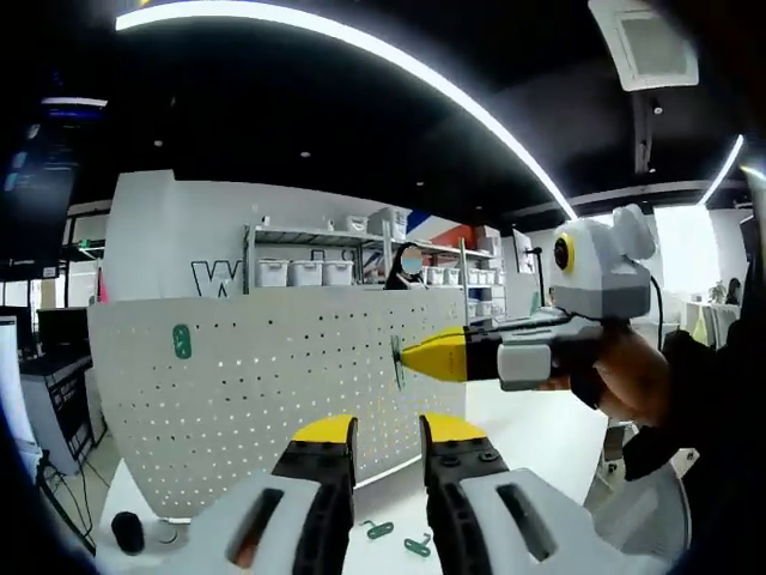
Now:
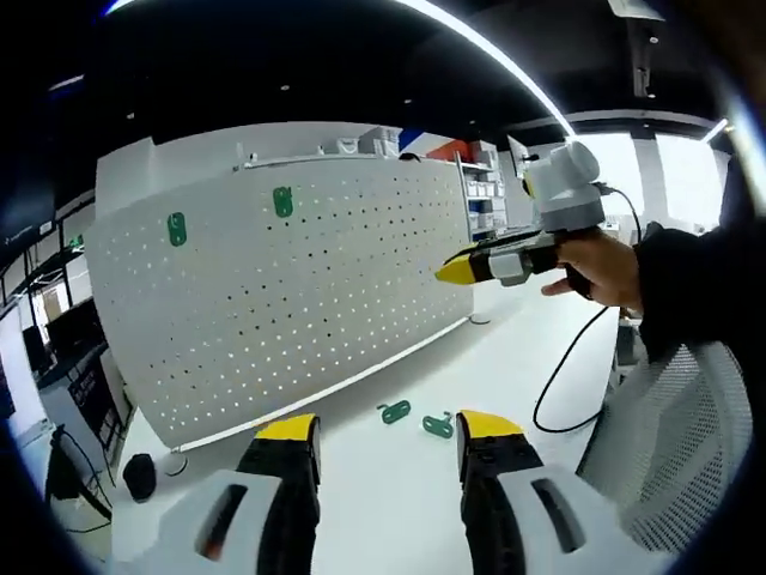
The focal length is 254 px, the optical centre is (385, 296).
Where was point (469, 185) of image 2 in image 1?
[471, 272]
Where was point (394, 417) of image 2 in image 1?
[378, 534]
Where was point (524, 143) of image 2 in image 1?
[527, 229]
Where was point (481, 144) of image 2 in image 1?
[486, 230]
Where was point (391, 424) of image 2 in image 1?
[375, 539]
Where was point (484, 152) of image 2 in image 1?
[487, 239]
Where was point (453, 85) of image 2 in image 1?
[464, 170]
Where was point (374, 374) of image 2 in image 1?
[361, 488]
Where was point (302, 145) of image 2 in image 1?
[313, 216]
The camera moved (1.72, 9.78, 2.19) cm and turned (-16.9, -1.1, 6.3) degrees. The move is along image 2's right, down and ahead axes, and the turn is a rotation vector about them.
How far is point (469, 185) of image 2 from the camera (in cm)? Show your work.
Same point in image 1: (471, 272)
Lens distortion: too large to triangulate
Estimated depth ≈ 365.5 cm
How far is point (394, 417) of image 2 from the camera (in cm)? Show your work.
Same point in image 1: (378, 534)
Lens distortion: too large to triangulate
Estimated depth ≈ 31.8 cm
